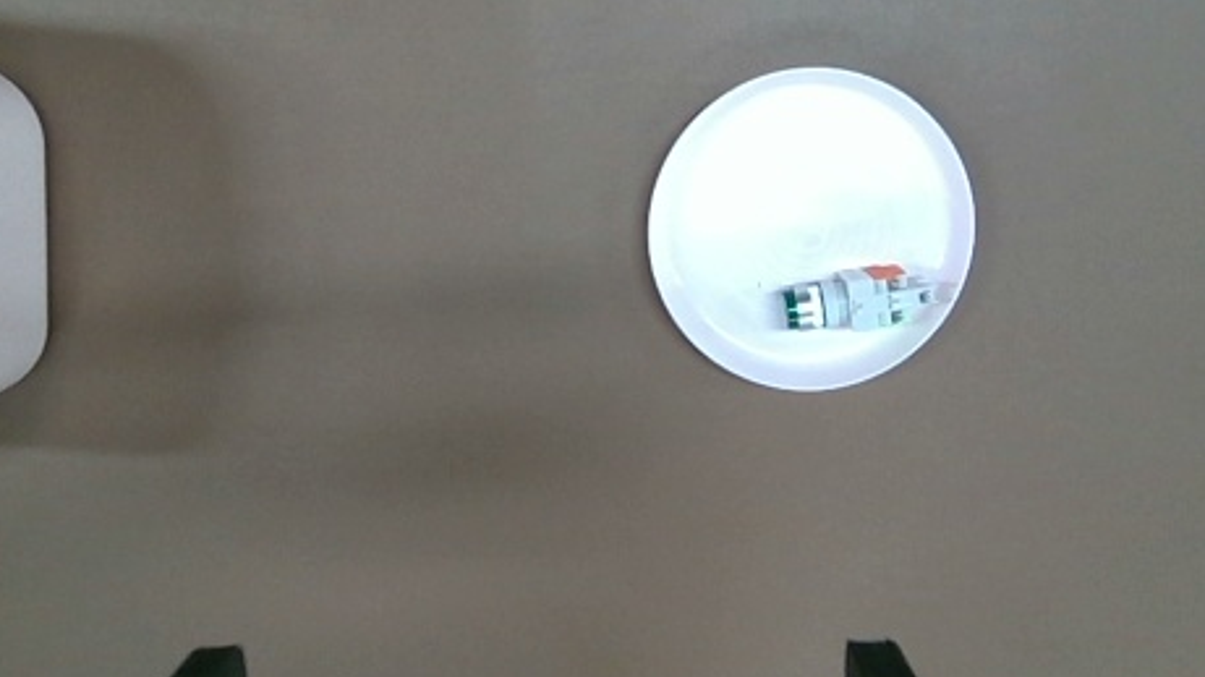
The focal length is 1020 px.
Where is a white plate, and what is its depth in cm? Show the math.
Position in the image: (808, 173)
Endpoints: (649, 230), (973, 230)
Apparent size = 973 - 649 = 324 px
Real size ≈ 18.6 cm
Distance from the camera = focal length × real size / apparent size = 1020 × 18.6 / 324 = 58.6 cm
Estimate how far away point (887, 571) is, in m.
0.626
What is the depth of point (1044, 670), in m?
0.633
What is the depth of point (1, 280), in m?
0.544
